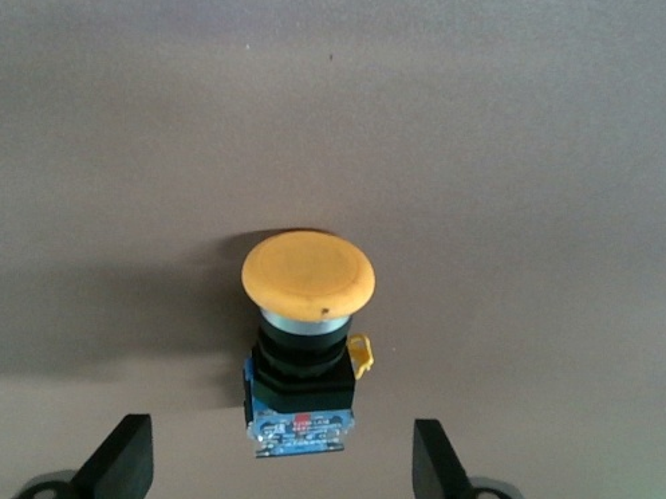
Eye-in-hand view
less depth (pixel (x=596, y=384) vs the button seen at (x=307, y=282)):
The button seen at (x=307, y=282).
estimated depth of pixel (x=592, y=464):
28 cm.
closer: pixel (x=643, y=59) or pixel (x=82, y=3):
Pixel (x=82, y=3).
